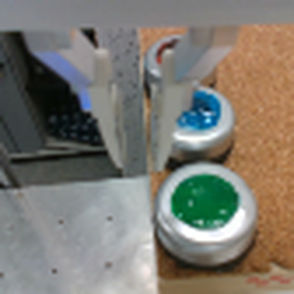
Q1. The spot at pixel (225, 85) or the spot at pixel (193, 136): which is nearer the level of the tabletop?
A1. The spot at pixel (225, 85).

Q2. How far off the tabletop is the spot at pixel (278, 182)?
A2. 0.0 centimetres.

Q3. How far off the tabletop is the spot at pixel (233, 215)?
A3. 3.9 centimetres.

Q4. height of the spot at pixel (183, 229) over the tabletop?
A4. 3.4 centimetres.

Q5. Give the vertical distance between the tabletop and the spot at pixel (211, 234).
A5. 3.5 centimetres.

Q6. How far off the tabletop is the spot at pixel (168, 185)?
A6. 3.5 centimetres.

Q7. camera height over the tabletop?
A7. 24.7 centimetres.

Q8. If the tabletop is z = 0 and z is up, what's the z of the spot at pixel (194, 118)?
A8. 4.1 centimetres.

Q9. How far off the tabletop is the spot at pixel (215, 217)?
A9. 4.0 centimetres.

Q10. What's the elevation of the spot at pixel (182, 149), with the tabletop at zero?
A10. 3.1 centimetres.

